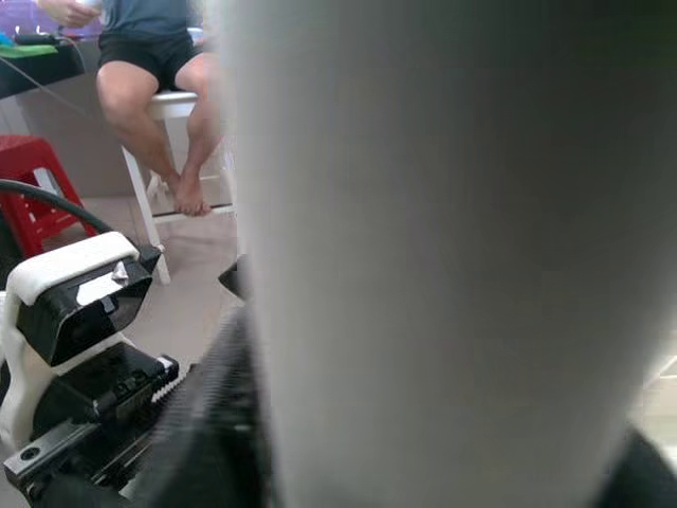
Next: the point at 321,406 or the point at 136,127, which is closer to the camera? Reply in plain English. The closer one is the point at 321,406.
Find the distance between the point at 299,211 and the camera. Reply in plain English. It's roughly 5.6cm from the lens.
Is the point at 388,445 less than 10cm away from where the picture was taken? Yes.
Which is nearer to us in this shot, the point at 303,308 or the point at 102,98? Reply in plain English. The nearer one is the point at 303,308.
